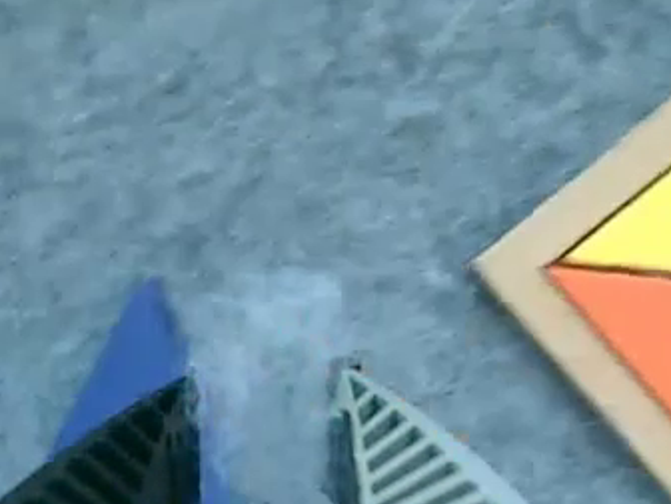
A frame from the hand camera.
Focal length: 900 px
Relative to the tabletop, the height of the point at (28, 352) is 0.0 inches.
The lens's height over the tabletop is 7.6 inches.
